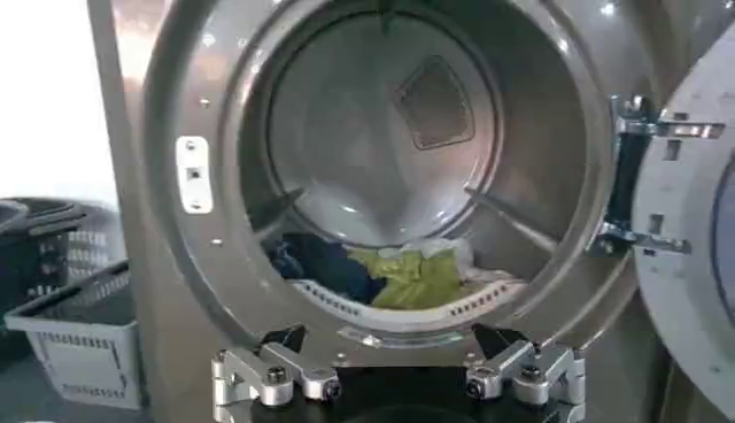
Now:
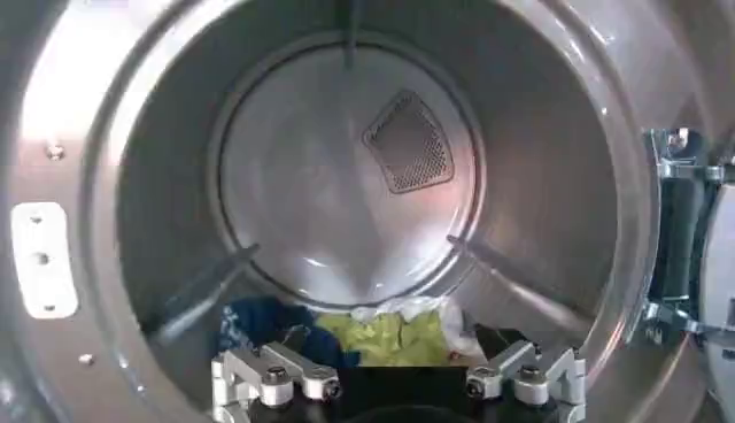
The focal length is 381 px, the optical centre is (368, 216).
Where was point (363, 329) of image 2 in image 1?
[389, 263]
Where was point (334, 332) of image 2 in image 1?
[365, 264]
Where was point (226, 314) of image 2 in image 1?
[281, 241]
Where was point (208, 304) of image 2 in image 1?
[271, 229]
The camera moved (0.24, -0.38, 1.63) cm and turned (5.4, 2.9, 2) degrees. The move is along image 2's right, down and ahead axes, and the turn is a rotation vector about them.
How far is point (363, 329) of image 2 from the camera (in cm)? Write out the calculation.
Same point in image 1: (389, 263)
Lens distortion: small
With the camera's turn undone = (389, 263) rotated by (-5.4, -2.9, -2) degrees = (372, 299)
Parallax in y = 299 - 329 = -30 px
Pixels from centre = 299 - 216 = 83 px
Depth = (focal length × move down - pixels from centre × move ahead) / parallax = (381 × (-0.38) - 83 × 1.63) / (-30) = (-144.78 - 135.29) / (-30) = -280.07 / (-30) = 9.3 cm
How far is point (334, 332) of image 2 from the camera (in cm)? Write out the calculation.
Same point in image 1: (365, 264)
Lens distortion: small
With the camera's turn undone = (365, 264) rotated by (-5.4, -2.9, -2) degrees = (348, 302)
Parallax in y = 302 - 332 = -30 px
Pixels from centre = 302 - 216 = 86 px
Depth = (focal length × move down - pixels from centre × move ahead) / parallax = (381 × (-0.38) - 86 × 1.63) / (-30) = (-144.78 - 140.18) / (-30) = -284.96 / (-30) = 9.5 cm
